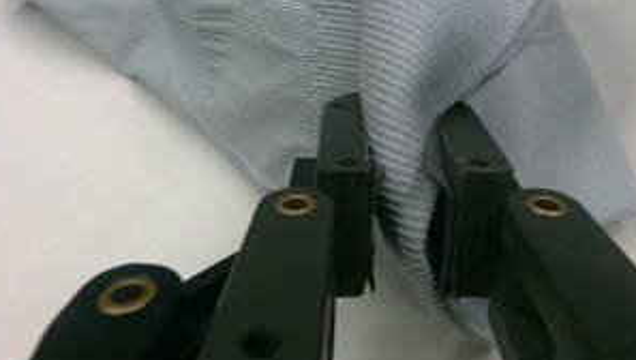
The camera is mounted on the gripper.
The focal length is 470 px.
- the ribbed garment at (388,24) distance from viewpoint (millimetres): 96
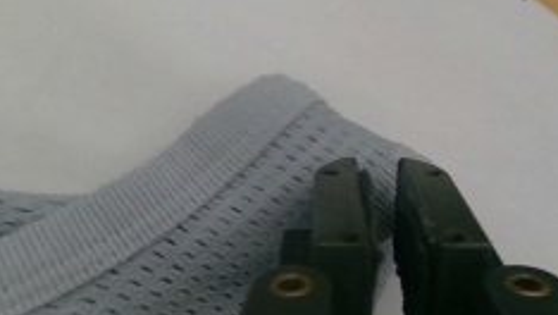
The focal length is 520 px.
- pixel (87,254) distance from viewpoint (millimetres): 91
